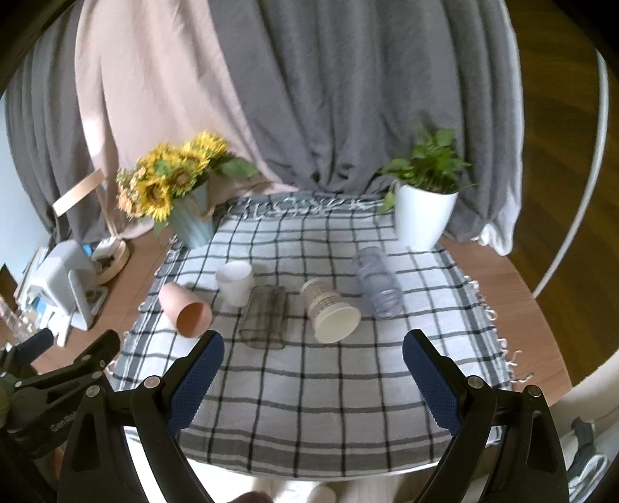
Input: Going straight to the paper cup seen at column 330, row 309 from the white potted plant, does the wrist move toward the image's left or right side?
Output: left
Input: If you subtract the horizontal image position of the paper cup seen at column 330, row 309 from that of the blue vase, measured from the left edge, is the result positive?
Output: no
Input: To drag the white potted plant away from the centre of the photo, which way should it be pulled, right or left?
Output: right
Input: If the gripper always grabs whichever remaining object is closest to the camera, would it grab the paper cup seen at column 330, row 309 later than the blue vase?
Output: no
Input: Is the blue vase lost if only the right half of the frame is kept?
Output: yes
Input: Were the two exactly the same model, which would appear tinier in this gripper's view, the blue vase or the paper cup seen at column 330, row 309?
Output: the blue vase
